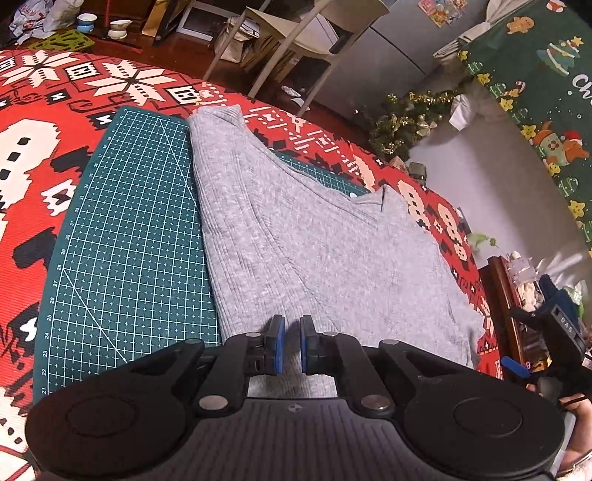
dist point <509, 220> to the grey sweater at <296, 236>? That's roughly 117.7 cm.
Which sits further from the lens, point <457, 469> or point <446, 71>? Probably point <446, 71>.
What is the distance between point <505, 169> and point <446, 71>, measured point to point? Roughly 65.6 cm.
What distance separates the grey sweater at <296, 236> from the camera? I'd estimate 20.2 cm.
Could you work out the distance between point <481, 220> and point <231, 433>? Estimated: 134.3 cm.
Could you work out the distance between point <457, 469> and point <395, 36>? About 166.0 cm.
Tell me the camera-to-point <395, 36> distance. It's roughly 103.8 cm from the lens.
